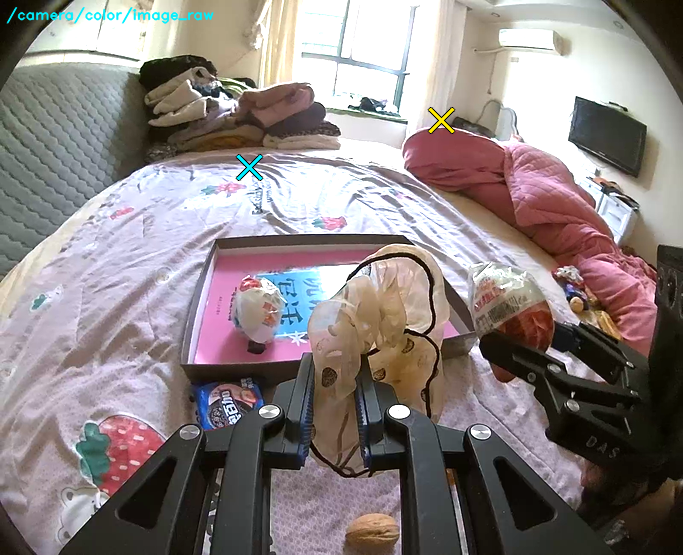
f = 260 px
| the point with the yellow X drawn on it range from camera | 2414 mm |
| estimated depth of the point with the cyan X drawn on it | 725 mm |
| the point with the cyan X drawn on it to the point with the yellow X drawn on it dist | 2766 mm |
